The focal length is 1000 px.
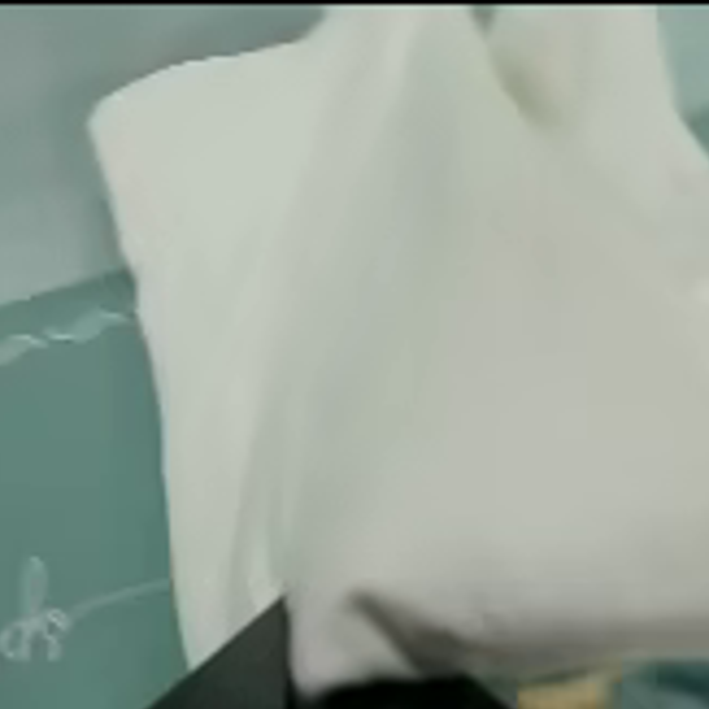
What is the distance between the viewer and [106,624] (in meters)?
0.42

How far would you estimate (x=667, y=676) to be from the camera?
0.38 metres

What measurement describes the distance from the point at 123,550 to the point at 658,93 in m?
0.29

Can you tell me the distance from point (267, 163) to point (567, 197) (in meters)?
0.12

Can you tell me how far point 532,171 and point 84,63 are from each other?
18.6 cm

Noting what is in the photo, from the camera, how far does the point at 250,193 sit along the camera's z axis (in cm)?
39.9

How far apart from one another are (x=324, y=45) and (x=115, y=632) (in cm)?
25.8

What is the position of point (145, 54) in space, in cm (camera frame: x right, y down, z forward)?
(-8.5, -12.2, 41.2)

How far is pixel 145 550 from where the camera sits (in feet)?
1.36

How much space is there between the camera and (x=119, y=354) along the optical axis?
41.6 cm

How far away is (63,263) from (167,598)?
0.15 metres

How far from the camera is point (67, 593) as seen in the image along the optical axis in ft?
1.37

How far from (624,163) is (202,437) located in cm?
19.7

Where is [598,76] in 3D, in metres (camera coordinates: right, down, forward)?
(0.095, -0.109, 0.406)

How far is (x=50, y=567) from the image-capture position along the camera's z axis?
0.42 m

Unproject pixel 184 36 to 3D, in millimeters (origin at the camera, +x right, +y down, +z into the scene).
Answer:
(-69, -128, 412)

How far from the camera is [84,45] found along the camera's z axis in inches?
16.25

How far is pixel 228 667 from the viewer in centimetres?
15.0
